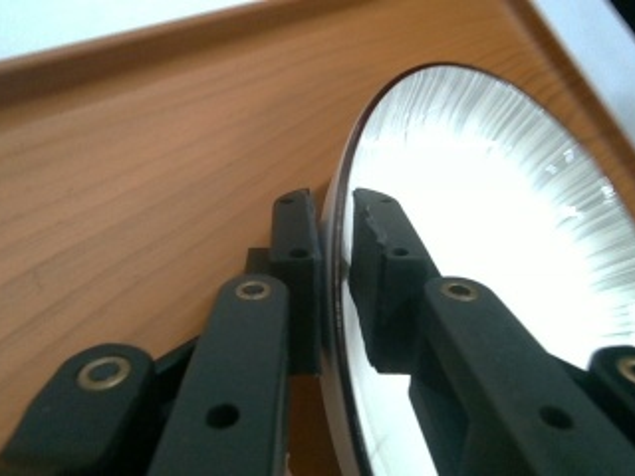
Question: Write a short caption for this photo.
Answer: Gripper holding a dark-rimmed white dish

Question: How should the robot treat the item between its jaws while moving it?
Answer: Keep a steady, gentle grip on the rim and move slowly so it doesn't slip or chip.

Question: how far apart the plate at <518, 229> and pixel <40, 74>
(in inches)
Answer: 6.9 in.

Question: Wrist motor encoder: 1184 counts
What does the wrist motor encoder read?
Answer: 1184 counts

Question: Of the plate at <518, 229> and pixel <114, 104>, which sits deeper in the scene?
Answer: The plate at <518, 229>.

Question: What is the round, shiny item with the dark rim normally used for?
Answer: It looks like a plate or shallow bowl, which is normally used for holding food.

